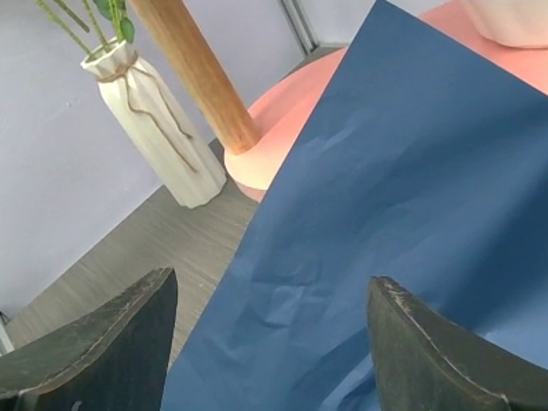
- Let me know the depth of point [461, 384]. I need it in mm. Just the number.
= 74
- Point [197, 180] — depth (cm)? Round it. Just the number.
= 75
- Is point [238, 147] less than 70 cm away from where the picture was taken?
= yes
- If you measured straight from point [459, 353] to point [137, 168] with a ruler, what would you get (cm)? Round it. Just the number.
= 87
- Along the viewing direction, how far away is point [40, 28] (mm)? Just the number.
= 779
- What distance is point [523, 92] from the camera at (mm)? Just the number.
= 291
